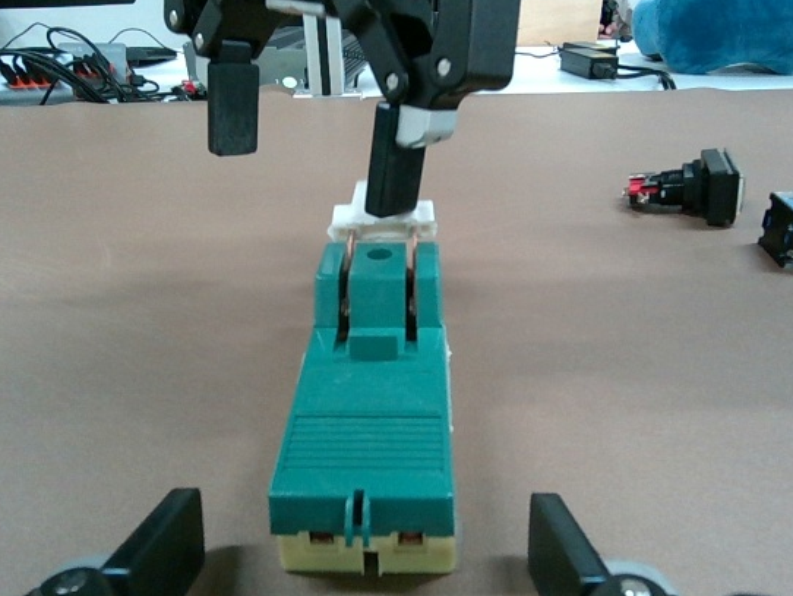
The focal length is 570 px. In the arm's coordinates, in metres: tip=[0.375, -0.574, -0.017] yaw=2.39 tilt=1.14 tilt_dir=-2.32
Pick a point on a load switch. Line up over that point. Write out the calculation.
Load switch: at (362, 422)
Where the gripper would land: (366, 525)
Gap right in the picture ≈ 0.000 m
Gap up in the picture ≈ 0.000 m
Picture right, in the arm's axes = (cos(yaw), sin(yaw)) = (cos(2.39), sin(2.39)) = (-0.731, 0.683)
Picture up, in the arm's axes = (-sin(yaw), cos(yaw)) = (-0.683, -0.731)
Move = gap right * picture right + gap up * picture up = 0.000 * (-0.731, 0.683) + 0.000 * (-0.683, -0.731) = (0.000, 0.000) m
Goal = tip + move = (0.375, -0.574) + (0.000, 0.000) = (0.375, -0.574) m
Distance to move = sqrt(0.000^2 + 0.000^2) = 0.000 m
Lined up before the move (within 0.02 m)? 0.000 < 0.02, so yes
